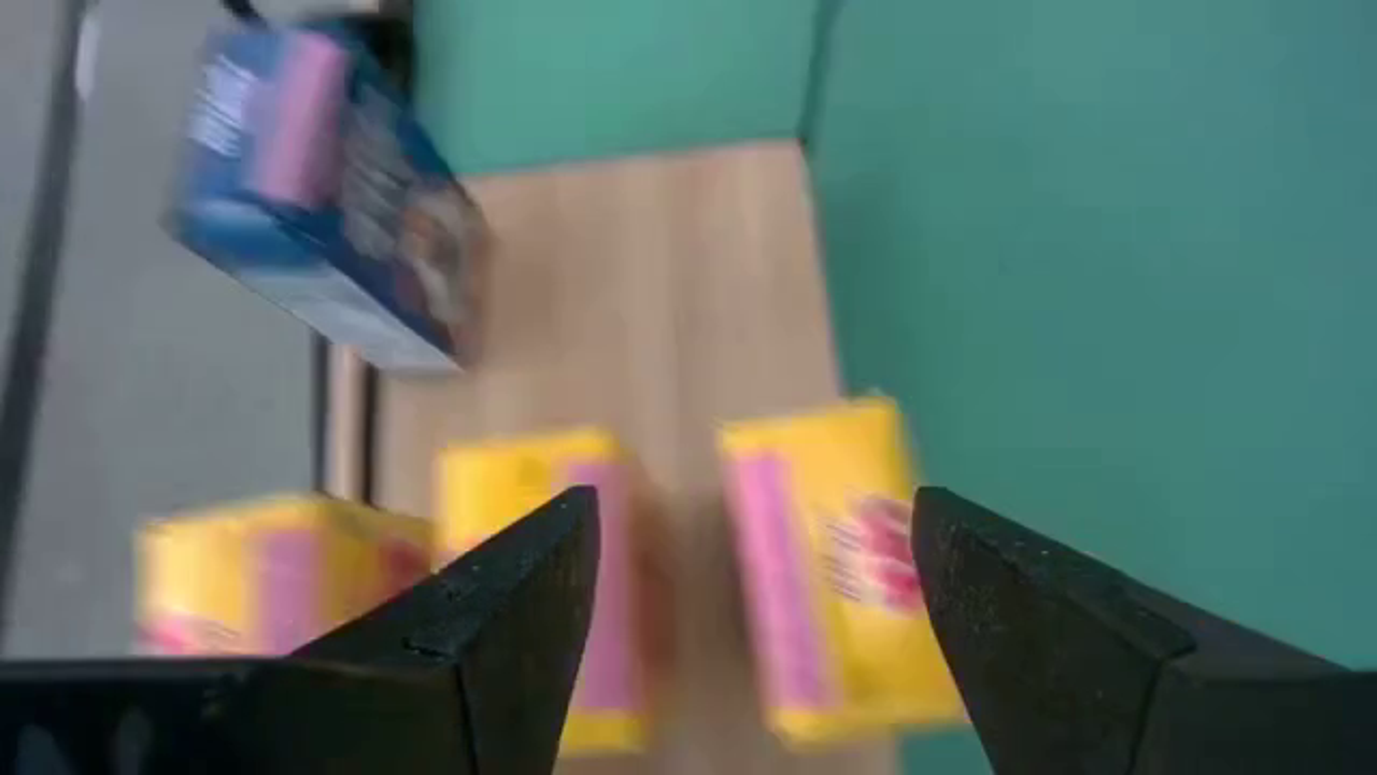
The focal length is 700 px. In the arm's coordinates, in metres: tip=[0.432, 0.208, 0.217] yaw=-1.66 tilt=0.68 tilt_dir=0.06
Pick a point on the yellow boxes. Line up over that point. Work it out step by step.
Yellow boxes: at (829, 565)
Going straight down, the gripper lands at: (766, 547)
Offset right in the picture ≈ 0.013 m
Offset up in the picture ≈ -0.004 m
Picture right, in the arm's axes = (cos(yaw), sin(yaw)) = (cos(-1.66), sin(-1.66)) = (-0.089, -0.996)
Picture up, in the arm's axes = (-sin(yaw), cos(yaw)) = (0.996, -0.089)
Move = offset right · picture right + offset up · picture up = 0.013 · (-0.089, -0.996) + (-0.004) · (0.996, -0.089) = (-0.005, -0.013) m
New position = tip + move = (0.432, 0.208) + (-0.005, -0.013) = (0.427, 0.195) m
Distance to move = √((-0.005)² + (-0.013)²) = 0.014 m
Lined up before the move (within 0.02 m)? 0.014 < 0.02, so yes
